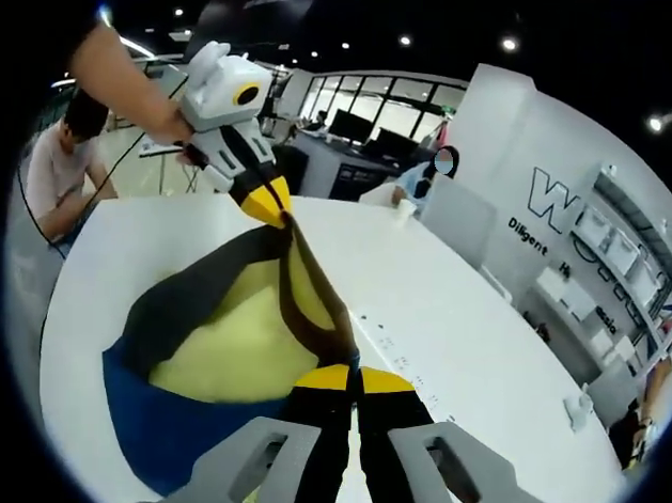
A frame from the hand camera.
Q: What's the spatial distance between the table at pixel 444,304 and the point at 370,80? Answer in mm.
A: It's about 5219 mm.
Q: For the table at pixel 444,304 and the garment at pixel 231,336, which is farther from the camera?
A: The table.
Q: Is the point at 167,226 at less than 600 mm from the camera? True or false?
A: true
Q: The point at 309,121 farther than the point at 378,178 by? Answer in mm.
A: Roughly 2137 mm.
